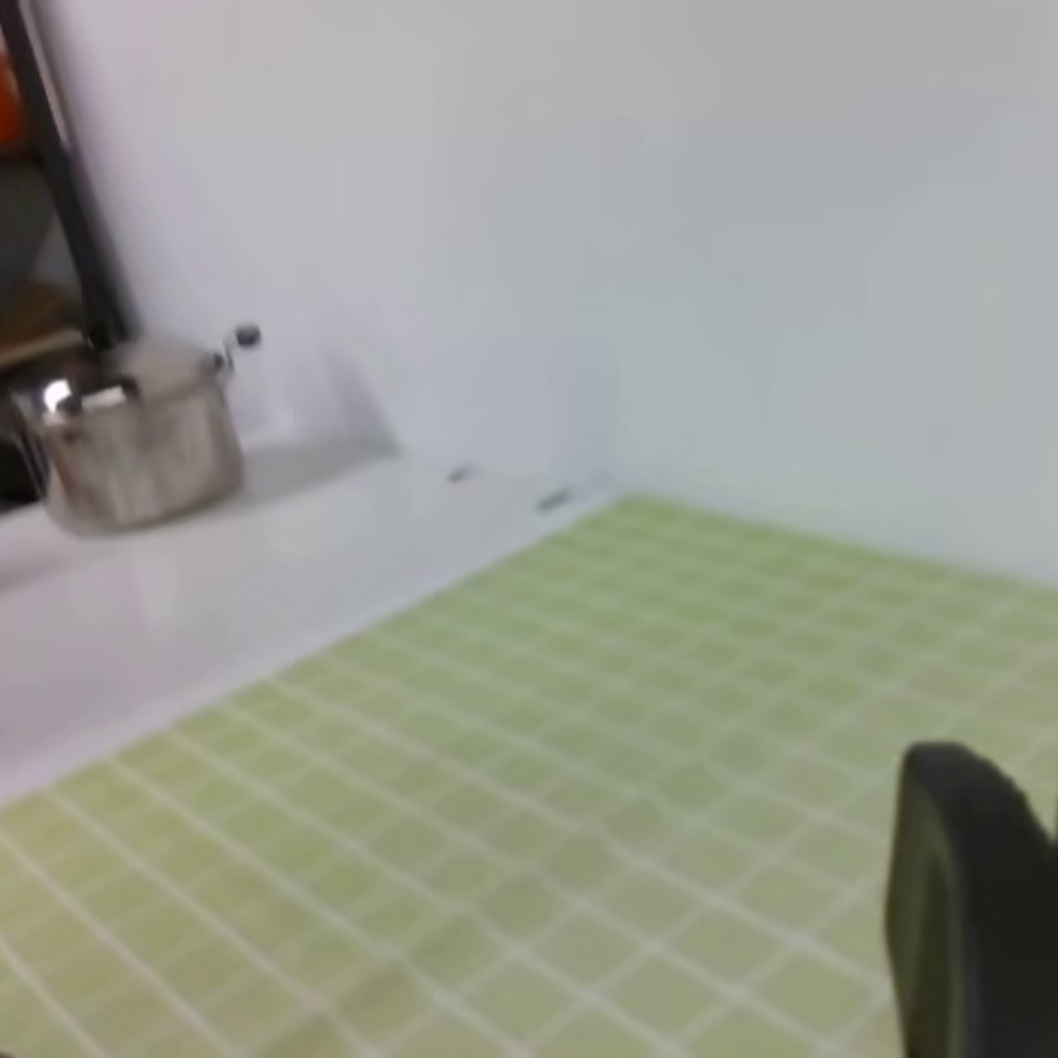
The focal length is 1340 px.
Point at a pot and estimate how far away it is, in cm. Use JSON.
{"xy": [131, 446], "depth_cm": 125.6}
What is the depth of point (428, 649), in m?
0.894
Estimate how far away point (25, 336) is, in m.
1.773
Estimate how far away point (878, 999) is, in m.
0.528
